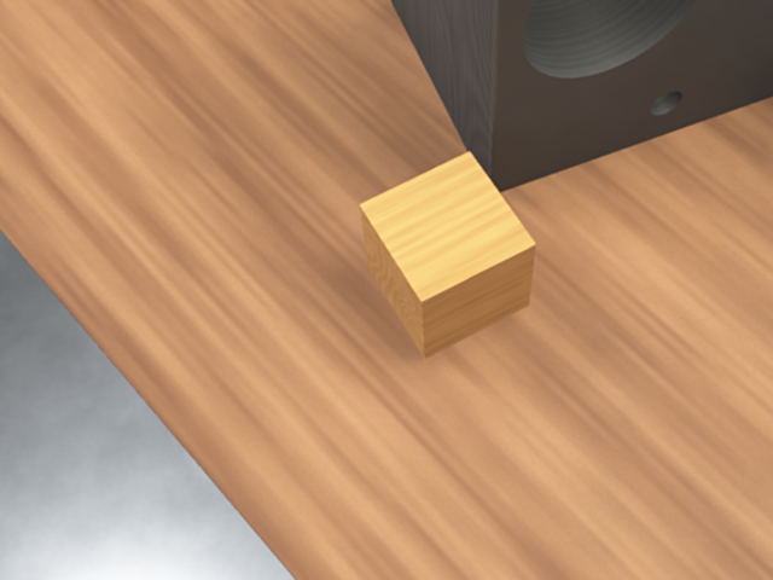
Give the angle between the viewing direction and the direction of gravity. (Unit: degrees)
about 29 deg

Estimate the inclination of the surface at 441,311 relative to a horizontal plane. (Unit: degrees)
about 90 deg

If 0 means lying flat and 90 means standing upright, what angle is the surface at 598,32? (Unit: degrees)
about 9 deg

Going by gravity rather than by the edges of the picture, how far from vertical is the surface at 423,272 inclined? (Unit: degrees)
about 90 deg

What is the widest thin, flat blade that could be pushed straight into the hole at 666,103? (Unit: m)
about 0.01 meters

